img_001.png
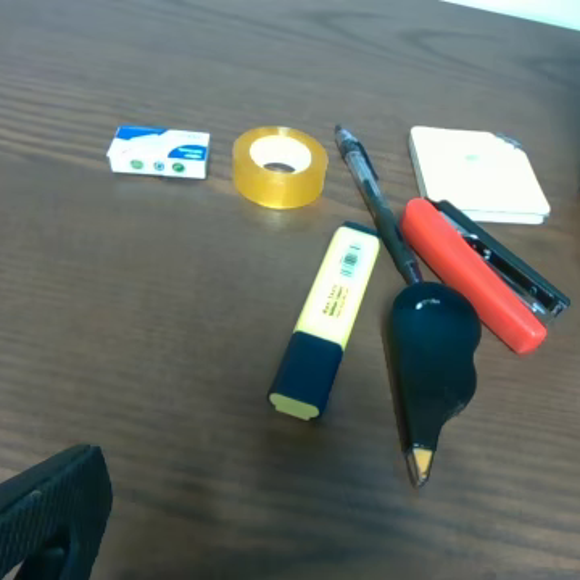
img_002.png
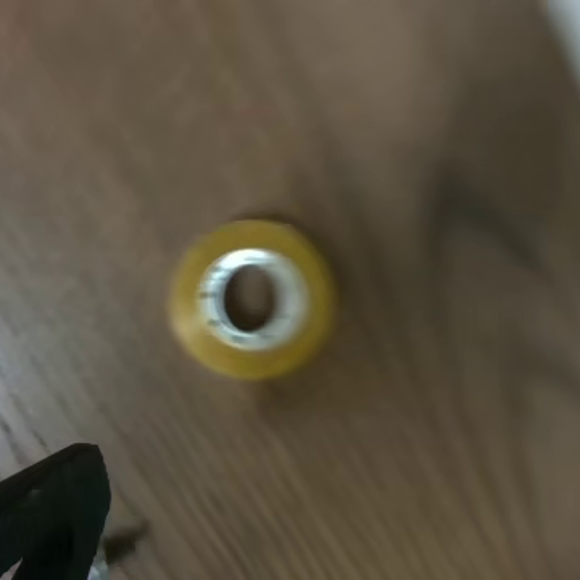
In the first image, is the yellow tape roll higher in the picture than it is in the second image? Yes
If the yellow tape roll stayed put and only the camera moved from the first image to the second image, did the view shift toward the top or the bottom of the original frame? The top
